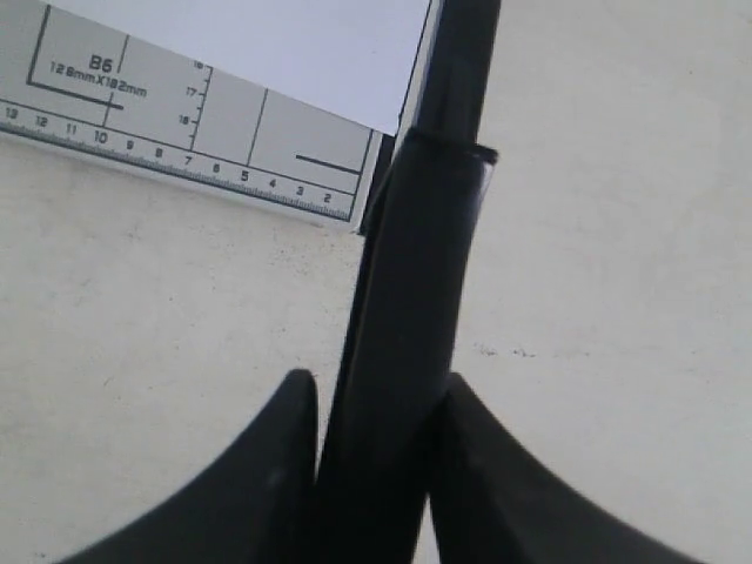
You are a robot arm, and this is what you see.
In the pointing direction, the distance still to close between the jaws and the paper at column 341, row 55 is 12.1 cm.
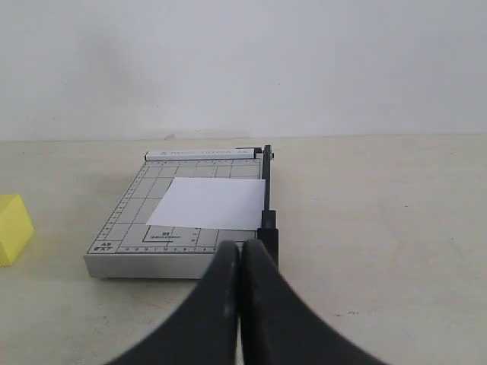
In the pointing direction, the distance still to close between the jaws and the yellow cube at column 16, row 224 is 29.3 cm.
